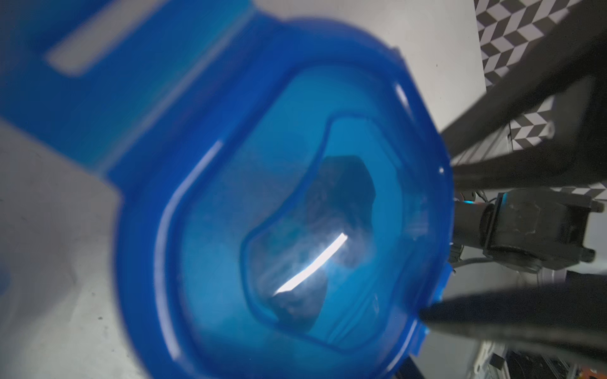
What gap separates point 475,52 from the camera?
1.226 ft

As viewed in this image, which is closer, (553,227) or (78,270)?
(78,270)

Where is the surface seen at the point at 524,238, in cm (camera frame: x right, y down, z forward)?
(21.0, 3.4, 22.1)

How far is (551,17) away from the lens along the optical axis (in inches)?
12.84

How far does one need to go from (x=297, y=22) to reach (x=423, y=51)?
0.20 m

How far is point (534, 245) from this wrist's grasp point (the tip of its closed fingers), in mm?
245

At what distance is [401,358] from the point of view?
0.07 metres

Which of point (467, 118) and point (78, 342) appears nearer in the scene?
point (467, 118)

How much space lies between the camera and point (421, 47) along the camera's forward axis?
286mm

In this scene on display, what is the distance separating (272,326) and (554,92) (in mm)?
115

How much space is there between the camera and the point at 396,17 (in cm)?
25.4

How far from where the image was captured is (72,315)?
0.12 m

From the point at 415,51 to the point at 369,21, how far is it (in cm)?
8.6

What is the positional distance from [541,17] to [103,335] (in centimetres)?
62.8

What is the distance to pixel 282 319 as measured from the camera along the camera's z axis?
0.08 meters

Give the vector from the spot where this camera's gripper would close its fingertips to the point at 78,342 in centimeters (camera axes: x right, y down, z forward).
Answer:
(-14.7, 2.7, 3.2)

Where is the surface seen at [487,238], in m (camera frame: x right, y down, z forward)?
(0.192, 0.038, 0.250)

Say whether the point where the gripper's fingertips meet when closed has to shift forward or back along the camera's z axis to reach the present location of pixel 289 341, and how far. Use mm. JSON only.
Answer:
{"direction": "back", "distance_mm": 22}

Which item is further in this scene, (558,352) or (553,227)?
(553,227)

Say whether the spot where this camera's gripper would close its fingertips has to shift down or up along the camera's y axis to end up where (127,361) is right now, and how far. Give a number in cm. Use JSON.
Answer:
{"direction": "down", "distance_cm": 4.8}

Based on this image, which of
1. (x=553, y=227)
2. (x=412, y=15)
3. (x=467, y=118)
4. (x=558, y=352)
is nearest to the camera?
(x=558, y=352)

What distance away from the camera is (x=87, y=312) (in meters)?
0.13

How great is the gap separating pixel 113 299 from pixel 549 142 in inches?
9.72

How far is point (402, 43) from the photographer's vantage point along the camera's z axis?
0.26m

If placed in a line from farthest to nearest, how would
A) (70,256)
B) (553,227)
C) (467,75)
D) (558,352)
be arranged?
(467,75), (553,227), (70,256), (558,352)

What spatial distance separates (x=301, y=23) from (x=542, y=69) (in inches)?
7.27

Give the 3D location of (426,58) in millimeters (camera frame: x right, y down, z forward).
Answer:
(145, -189, 296)
